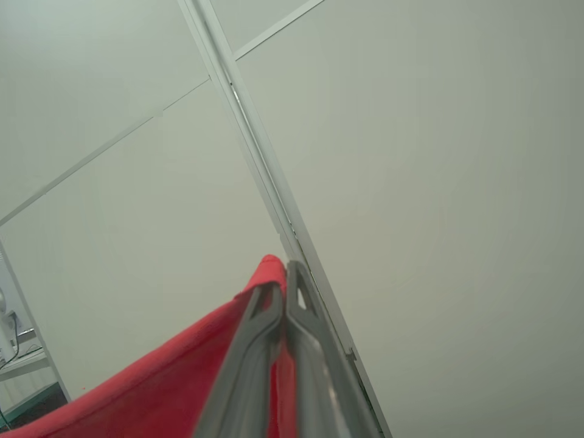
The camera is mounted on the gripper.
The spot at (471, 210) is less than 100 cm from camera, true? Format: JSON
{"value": true}
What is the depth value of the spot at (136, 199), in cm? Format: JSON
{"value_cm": 81.1}
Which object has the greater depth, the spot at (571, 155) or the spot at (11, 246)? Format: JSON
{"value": "spot at (11, 246)"}
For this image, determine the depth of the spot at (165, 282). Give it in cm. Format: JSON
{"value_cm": 80.3}
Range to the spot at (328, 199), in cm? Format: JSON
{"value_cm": 70.4}
